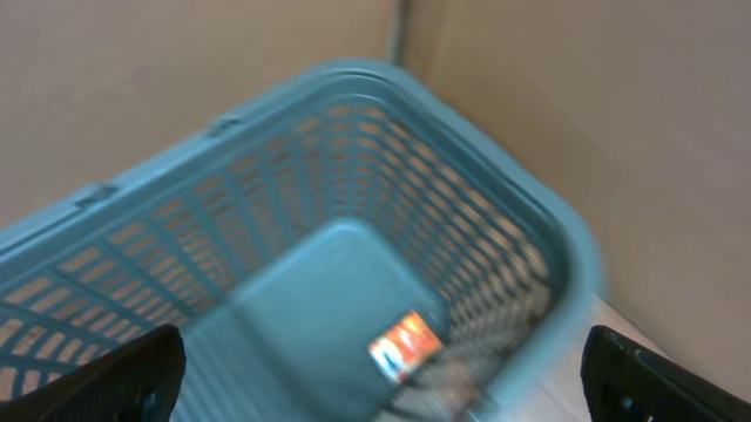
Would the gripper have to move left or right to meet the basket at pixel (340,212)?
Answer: left
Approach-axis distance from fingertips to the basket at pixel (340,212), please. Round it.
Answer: 40 centimetres
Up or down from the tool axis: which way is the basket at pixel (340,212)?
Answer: down
